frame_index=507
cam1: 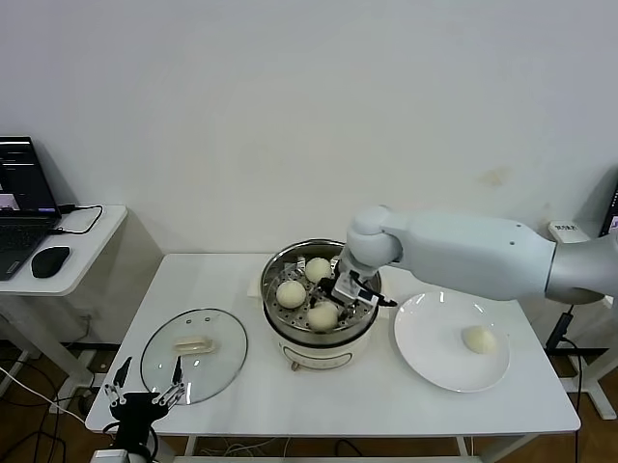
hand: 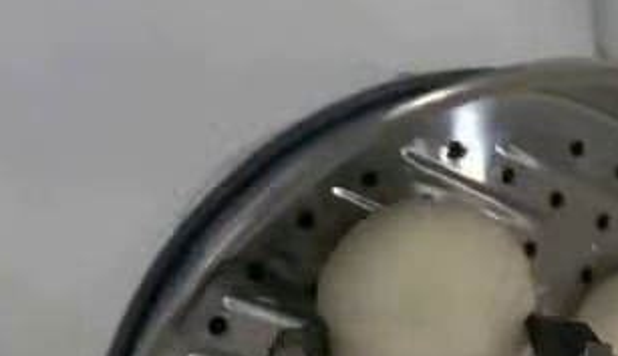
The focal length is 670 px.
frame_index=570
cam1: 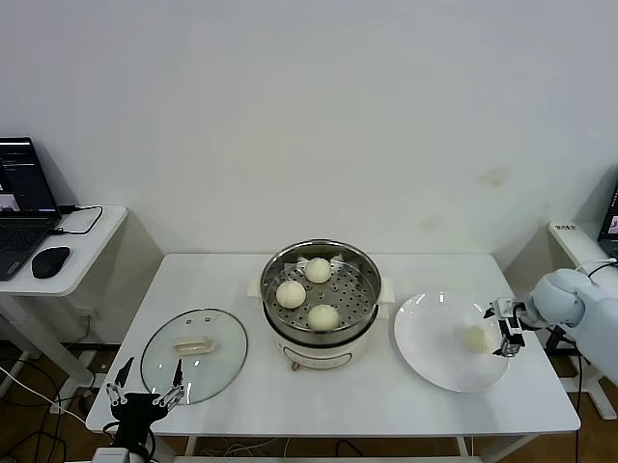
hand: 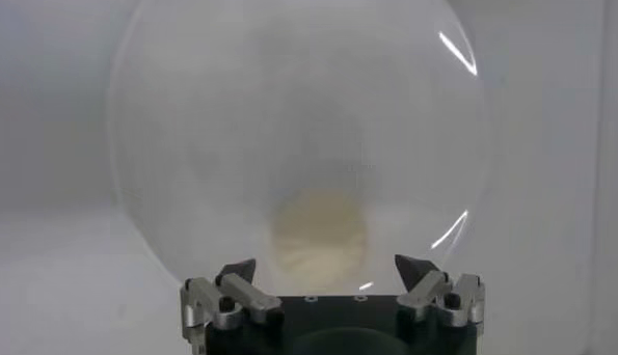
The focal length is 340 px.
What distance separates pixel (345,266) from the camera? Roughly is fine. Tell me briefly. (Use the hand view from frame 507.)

It's roughly 24 cm from the lens.

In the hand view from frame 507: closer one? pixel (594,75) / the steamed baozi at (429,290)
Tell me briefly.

Pixel (594,75), it seems.

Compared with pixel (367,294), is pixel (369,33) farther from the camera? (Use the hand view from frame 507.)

yes

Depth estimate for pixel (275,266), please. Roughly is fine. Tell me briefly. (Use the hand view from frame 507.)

24 cm, roughly.

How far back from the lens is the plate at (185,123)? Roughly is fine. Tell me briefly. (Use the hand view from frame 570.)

25 cm from the camera.

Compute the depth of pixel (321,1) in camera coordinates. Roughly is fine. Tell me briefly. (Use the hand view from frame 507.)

Pixel (321,1) sits about 39 cm away.

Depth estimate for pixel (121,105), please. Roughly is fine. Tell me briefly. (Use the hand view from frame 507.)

Approximately 37 cm.

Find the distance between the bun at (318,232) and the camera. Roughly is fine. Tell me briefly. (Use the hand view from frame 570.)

Roughly 29 cm.

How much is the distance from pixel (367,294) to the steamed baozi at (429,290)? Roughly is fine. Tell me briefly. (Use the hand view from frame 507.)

Close to 2 cm.

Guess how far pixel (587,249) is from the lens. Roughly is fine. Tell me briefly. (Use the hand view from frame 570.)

That's 41 cm.

